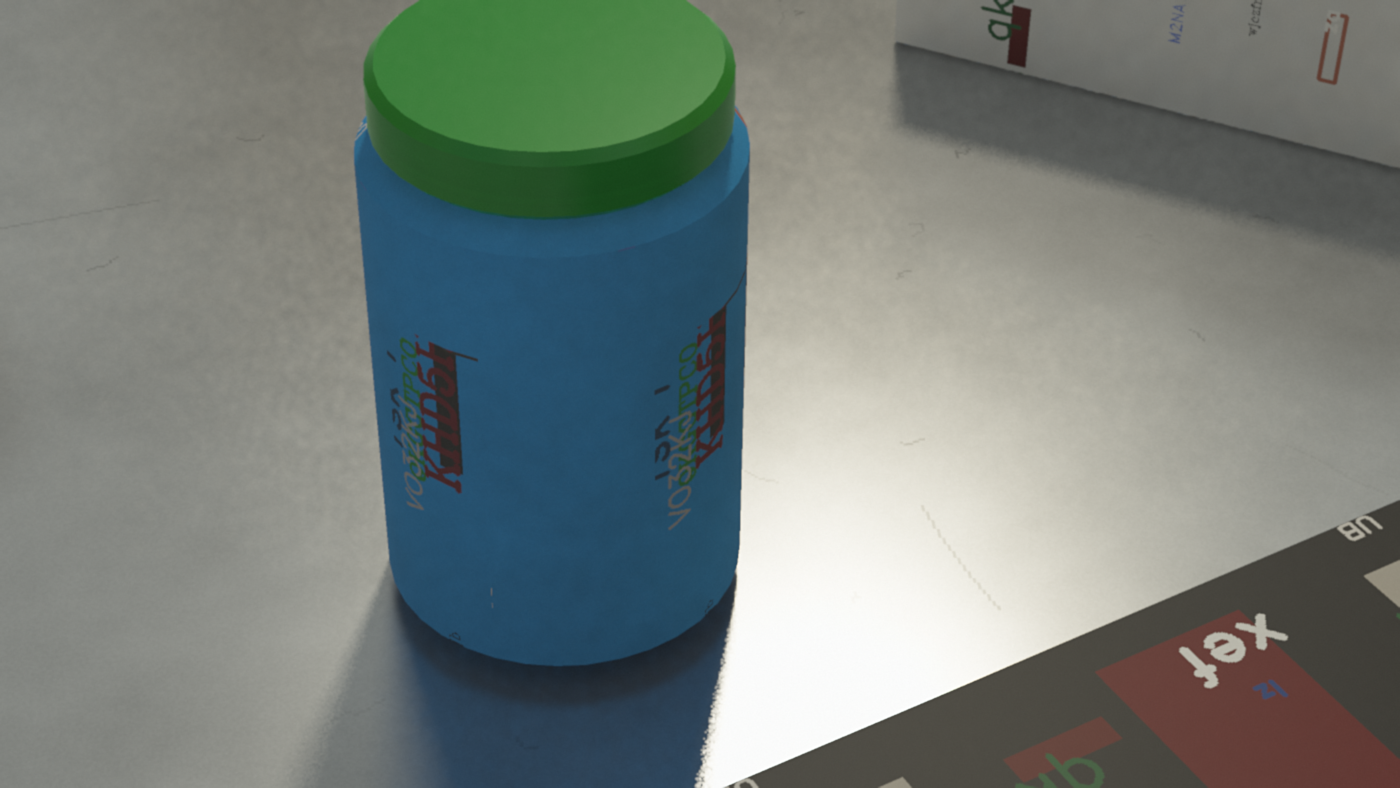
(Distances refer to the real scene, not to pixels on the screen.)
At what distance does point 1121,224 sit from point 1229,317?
4.6 centimetres

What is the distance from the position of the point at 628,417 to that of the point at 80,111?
28.2 centimetres

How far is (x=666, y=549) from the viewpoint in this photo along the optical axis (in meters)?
0.537

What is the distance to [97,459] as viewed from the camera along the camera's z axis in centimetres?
60.8

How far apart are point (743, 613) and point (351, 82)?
244 millimetres

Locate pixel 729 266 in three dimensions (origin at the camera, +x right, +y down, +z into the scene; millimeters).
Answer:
(6, -25, 510)

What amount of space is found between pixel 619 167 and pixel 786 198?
223 millimetres

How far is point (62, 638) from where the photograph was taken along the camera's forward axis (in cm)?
56.1

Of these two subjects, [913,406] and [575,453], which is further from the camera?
[913,406]

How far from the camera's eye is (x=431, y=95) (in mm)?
488

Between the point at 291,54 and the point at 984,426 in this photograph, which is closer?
the point at 984,426

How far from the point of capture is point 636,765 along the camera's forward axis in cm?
53.3

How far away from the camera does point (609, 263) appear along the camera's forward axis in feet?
1.591

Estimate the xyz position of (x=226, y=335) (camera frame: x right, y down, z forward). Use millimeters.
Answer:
(-118, -15, 646)

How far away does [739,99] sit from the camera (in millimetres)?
734

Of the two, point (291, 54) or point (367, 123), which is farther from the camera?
point (291, 54)

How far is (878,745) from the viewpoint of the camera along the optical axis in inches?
20.02

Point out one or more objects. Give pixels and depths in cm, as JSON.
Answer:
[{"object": "jar", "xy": [556, 318], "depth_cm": 49.0}]
